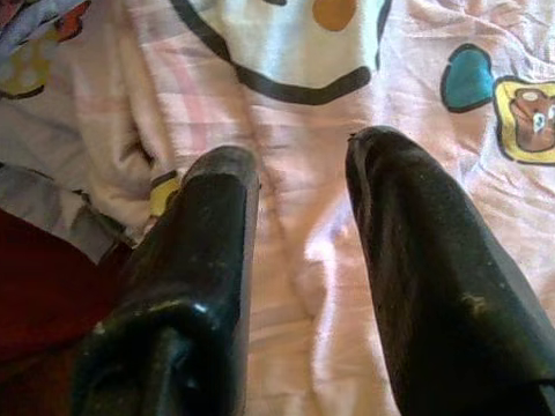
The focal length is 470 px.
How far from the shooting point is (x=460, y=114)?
0.294 meters

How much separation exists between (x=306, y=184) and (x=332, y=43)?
0.082m

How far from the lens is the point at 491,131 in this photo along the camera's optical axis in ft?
0.955

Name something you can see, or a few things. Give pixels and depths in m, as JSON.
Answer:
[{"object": "blanket", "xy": [482, 53], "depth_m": 0.308}]

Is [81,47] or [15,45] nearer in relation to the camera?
[81,47]

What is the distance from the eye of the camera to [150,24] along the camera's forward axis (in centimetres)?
26.6

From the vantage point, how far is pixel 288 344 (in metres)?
0.246

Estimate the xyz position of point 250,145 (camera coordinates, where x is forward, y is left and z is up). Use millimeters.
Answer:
(269, 16, 36)

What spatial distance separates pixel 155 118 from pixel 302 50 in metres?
0.092

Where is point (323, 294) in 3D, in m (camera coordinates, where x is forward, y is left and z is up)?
(0.244, -0.024, -0.046)

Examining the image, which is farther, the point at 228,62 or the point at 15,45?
the point at 15,45

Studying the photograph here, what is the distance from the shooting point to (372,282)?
95mm

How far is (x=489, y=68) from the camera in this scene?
1.000 ft

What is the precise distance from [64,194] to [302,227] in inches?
7.82

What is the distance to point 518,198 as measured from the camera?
0.270 meters

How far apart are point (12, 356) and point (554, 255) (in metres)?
0.781

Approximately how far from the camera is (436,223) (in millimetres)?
66

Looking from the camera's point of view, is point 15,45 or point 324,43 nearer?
point 324,43
